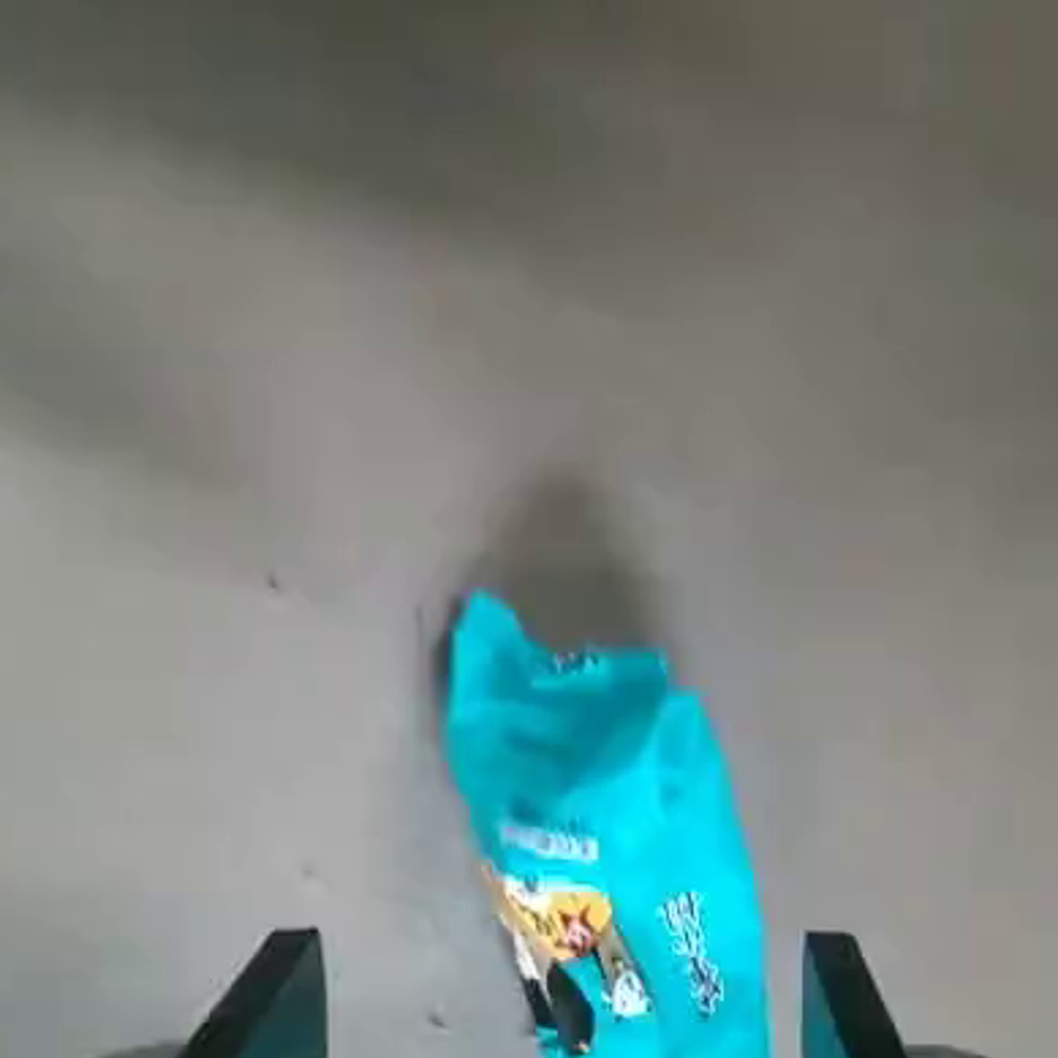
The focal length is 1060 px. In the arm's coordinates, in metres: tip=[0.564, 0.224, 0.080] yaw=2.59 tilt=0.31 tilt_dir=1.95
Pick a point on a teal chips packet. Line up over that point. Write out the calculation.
Teal chips packet: pixel (610, 923)
Where the gripper would land: (534, 857)
Offset right in the picture ≈ 0.013 m
Offset up in the picture ≈ -0.015 m
Picture right, in the arm's axes = (cos(yaw), sin(yaw)) = (cos(2.59), sin(2.59)) = (-0.852, 0.524)
Picture up, in the arm's axes = (-sin(yaw), cos(yaw)) = (-0.524, -0.852)
Move = offset right × picture right + offset up × picture up = 0.013 × (-0.852, 0.524) + (-0.015) × (-0.524, -0.852) = (-0.003, 0.020) m
Target = tip + move = (0.564, 0.224) + (-0.003, 0.020) = (0.561, 0.244) m
Distance to move = √((-0.003)² + 0.020²) = 0.02022 m
Lined up before the move (within 0.02 m)? 0.02022 ≥ 0.02, so no
